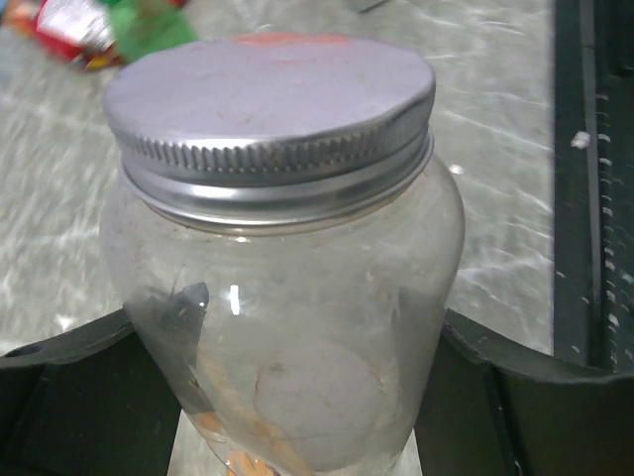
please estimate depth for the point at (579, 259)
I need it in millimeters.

Around 286 mm

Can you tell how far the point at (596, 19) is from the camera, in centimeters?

Around 33.9 cm

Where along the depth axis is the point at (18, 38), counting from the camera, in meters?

Around 0.520 m

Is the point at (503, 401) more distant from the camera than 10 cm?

No

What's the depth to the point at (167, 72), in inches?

Around 2.6 in

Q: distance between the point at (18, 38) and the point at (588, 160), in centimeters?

Around 68.8 cm

